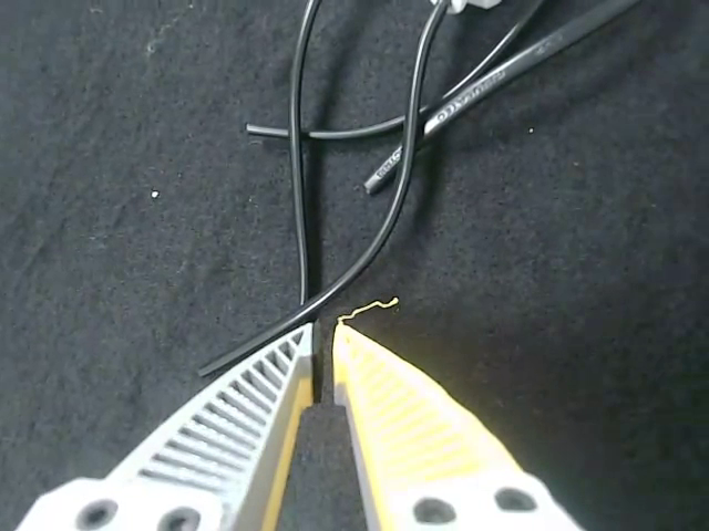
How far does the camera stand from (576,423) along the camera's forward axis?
130 mm

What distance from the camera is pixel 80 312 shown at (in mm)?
180

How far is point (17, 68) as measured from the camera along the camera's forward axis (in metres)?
0.204

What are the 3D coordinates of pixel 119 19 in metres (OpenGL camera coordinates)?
(-0.089, 0.095, -0.192)

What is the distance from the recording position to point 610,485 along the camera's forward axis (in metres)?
0.126

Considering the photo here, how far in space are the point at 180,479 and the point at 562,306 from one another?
102 mm

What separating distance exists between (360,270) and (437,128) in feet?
0.153

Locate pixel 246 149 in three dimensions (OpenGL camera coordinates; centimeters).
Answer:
(-3.6, 3.9, -16.8)

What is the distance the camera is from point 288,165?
0.534ft

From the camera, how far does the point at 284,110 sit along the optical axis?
167 millimetres

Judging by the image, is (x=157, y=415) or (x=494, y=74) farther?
(x=157, y=415)

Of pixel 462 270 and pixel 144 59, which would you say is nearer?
pixel 462 270

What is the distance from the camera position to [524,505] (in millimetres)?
77

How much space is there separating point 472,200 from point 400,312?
3.9 cm

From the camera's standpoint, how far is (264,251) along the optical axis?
0.162 meters

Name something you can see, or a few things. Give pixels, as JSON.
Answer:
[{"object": "black cable", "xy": [301, 199]}]

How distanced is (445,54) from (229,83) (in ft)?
0.242

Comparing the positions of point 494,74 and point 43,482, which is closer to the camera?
point 494,74
